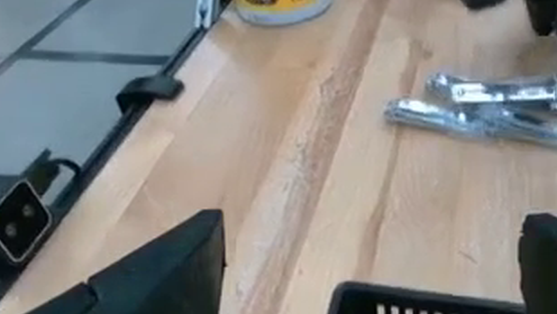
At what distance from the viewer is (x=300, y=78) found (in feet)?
1.698

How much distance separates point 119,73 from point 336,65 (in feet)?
5.728

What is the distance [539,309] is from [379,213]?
288 mm

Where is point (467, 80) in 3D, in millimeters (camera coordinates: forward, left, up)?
(472, -158, 64)

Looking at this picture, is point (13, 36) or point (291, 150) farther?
point (13, 36)

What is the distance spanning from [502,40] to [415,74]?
0.303 ft

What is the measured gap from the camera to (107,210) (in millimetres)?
429

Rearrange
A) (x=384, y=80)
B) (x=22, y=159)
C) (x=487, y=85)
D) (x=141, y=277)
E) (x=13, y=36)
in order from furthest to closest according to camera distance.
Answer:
(x=13, y=36) > (x=22, y=159) > (x=384, y=80) > (x=487, y=85) > (x=141, y=277)

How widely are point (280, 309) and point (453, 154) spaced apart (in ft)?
0.553

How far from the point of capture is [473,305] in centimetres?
26.1

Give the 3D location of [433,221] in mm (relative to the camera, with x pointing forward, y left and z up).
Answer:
(369, -99, -41)

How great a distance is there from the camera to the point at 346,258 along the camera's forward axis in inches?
14.13

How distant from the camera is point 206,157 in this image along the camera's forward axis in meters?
0.454

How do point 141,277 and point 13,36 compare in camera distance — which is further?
point 13,36

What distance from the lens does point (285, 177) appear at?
423 mm

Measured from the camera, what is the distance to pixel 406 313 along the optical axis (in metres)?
0.277

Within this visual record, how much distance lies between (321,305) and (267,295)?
34 millimetres

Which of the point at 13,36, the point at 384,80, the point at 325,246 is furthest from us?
the point at 13,36

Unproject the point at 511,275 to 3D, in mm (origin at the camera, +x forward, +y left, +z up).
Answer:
(329, -134, -68)

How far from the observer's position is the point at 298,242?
376 mm

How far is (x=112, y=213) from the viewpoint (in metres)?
0.425

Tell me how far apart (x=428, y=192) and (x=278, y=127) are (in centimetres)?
13.7

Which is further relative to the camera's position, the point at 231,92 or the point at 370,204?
the point at 231,92
